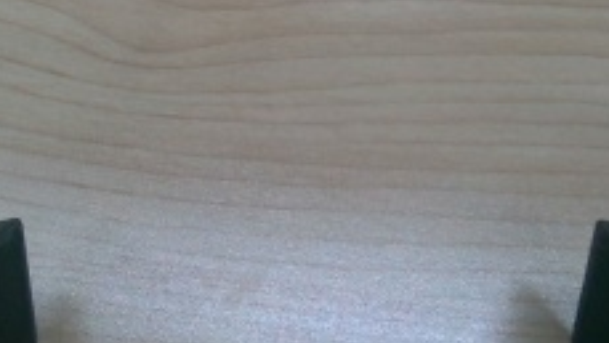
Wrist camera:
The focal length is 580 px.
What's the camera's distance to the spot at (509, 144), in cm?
12.2 cm
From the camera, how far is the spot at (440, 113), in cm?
12.5 cm
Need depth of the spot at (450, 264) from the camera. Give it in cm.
10.8 cm
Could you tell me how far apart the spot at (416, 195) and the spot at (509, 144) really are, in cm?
2.4 cm
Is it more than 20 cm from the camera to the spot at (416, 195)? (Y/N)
N
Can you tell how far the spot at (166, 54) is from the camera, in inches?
5.0 in
